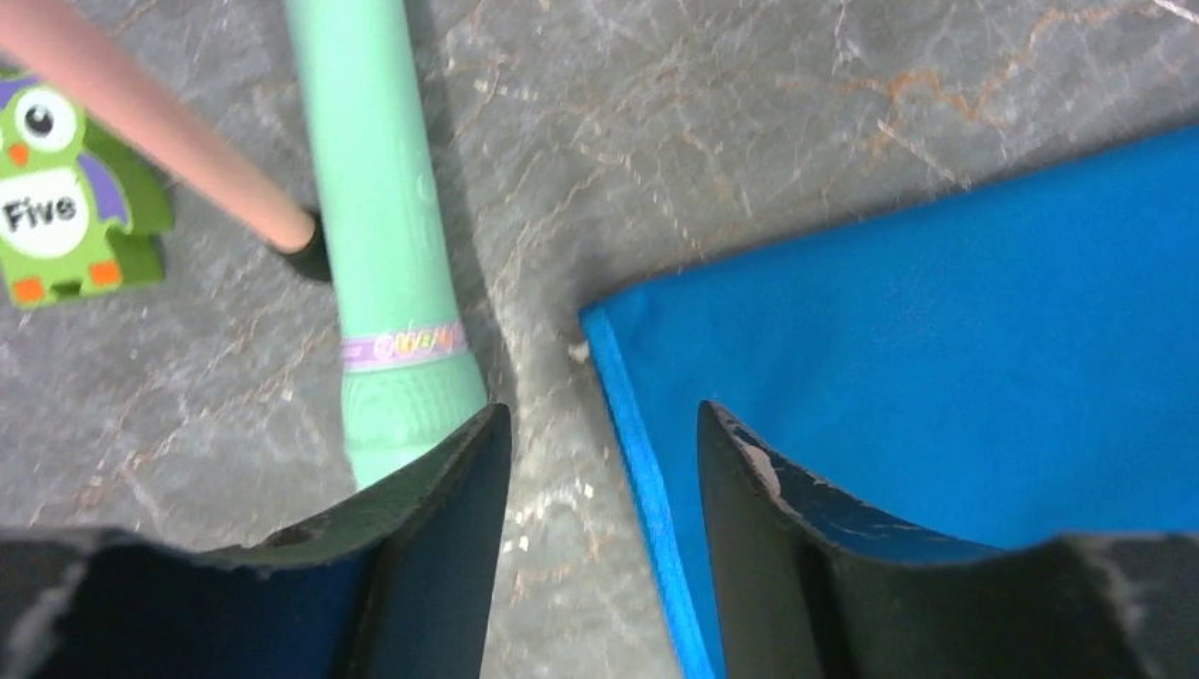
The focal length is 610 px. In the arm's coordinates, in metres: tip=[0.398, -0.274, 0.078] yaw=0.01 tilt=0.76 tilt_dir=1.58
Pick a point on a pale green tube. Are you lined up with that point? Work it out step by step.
Pale green tube: at (413, 392)
Going straight down, the gripper lands at: (603, 376)
Error right in the image ≈ -0.053 m
Error up in the image ≈ 0.002 m
Image right, in the arm's axes = (cos(yaw), sin(yaw)) = (cos(0.01), sin(0.01)) = (1.000, 0.010)
Image up, in the arm's axes = (-sin(yaw), cos(yaw)) = (-0.010, 1.000)
Move = error right × image right + error up × image up = -0.053 × (1.000, 0.010) + 0.002 × (-0.010, 1.000) = (-0.053, 0.001) m
Target = tip + move = (0.398, -0.274) + (-0.053, 0.001) = (0.345, -0.273) m
Distance to move = √((-0.053)² + 0.001²) = 0.053 m
Lined up (within 0.02 m)? 0.053 ≥ 0.02, so no
